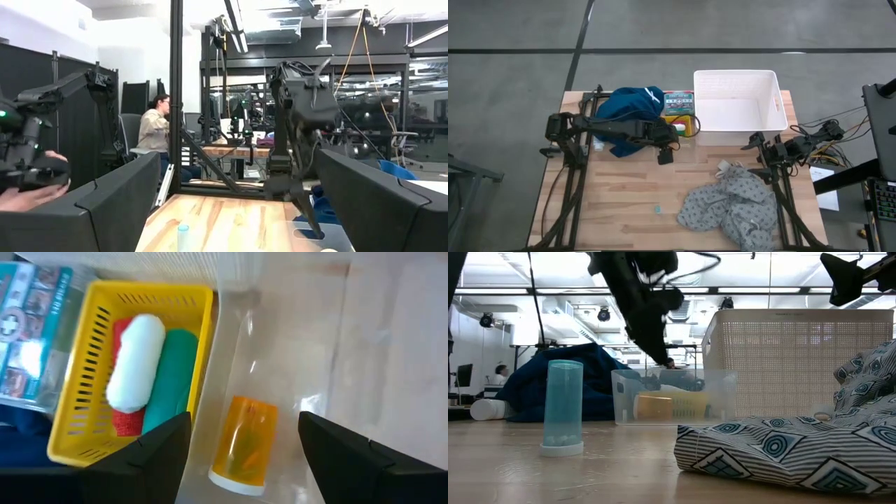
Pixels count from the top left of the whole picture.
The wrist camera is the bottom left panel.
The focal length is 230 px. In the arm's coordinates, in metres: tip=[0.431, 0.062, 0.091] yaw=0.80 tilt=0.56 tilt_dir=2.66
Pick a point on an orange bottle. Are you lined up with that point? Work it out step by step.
Orange bottle: pixel (246, 441)
Where the gripper would land: (254, 420)
Gap right in the picture ~ -0.006 m
Gap up in the picture ~ -0.015 m
Picture right, in the arm's axes = (cos(yaw), sin(yaw)) = (cos(0.80), sin(0.80)) = (0.697, 0.717)
Picture up, in the arm's axes = (-sin(yaw), cos(yaw)) = (-0.717, 0.697)
Move = gap right * picture right + gap up * picture up = -0.006 * (0.697, 0.717) + (-0.015) * (-0.717, 0.697) = (0.007, -0.015) m
New position = tip + move = (0.431, 0.062) + (0.007, -0.015) = (0.438, 0.047) m
Distance to move = sqrt(0.007**2 + (-0.015)**2) = 0.017 m
Lined up (within 0.02 m)? 0.017 < 0.02, so yes
